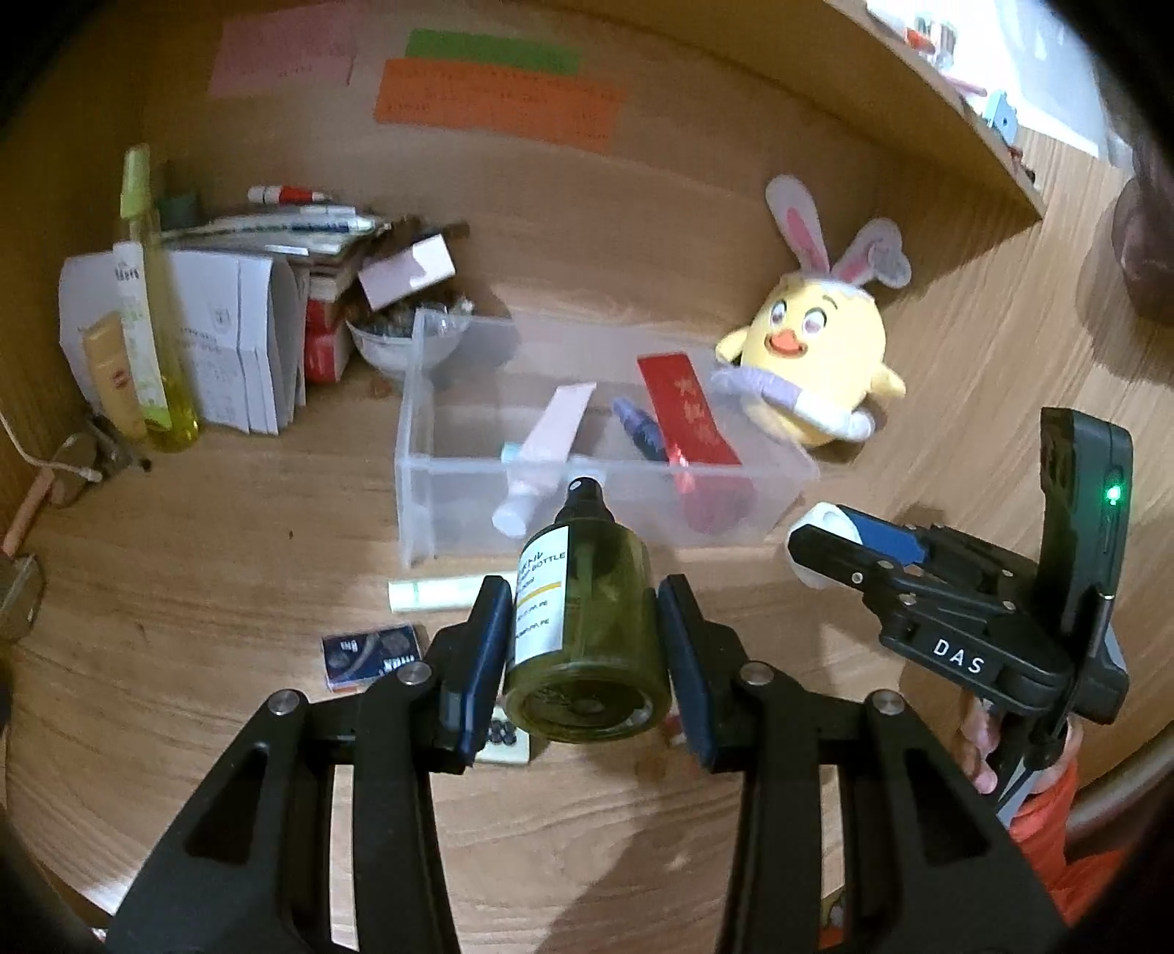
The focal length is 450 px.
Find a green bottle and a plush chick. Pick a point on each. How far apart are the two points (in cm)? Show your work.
Green bottle: at (585, 674), depth ≈ 8.3 cm
Plush chick: at (817, 332), depth ≈ 36.1 cm
Gap across the image ≈ 27.2 cm
Depth gap = 36.1 - 8.3 = 27.8 cm
Distance = sqrt(gap across the image^2 + depth gap^2) = sqrt(27.2^2 + 27.8^2) = 38.9 cm
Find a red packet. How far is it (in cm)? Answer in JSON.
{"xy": [715, 501], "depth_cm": 26.6}
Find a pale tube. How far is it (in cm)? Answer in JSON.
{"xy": [548, 445], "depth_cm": 30.1}
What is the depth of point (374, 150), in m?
0.279
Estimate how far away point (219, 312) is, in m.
0.202
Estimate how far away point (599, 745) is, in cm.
18.6
